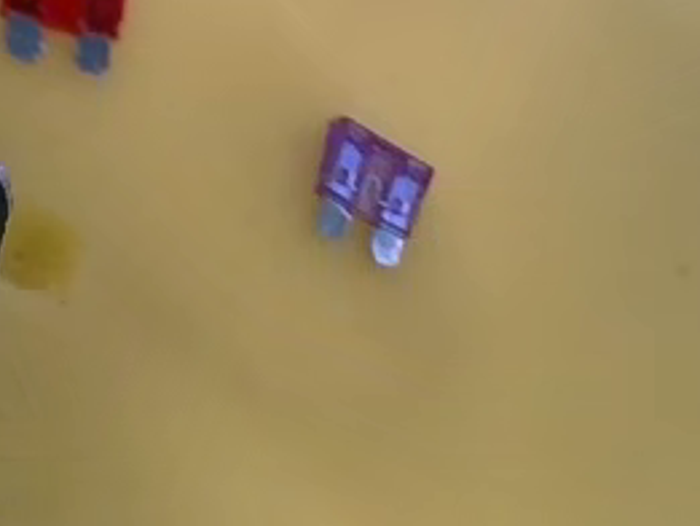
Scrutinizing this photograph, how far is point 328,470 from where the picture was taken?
0.147 metres

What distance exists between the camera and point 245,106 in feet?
0.520

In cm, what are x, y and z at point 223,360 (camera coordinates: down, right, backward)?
(1.3, -1.7, -14.3)

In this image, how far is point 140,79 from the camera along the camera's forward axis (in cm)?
15.0

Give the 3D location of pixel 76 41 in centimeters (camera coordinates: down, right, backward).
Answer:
(-3.1, -3.9, -14.5)

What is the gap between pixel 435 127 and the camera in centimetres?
17.9

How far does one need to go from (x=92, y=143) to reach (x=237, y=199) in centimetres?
2.3

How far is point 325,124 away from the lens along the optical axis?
16.6 cm

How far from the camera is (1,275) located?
12.9cm

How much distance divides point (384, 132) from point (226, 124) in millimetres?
29

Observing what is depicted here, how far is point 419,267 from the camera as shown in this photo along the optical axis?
0.167 meters

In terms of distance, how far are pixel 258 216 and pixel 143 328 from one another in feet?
0.085

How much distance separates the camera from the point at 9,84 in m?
0.138

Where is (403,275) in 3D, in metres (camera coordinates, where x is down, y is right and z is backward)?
(0.001, 0.008, -0.165)

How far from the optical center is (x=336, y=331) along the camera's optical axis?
0.155 m
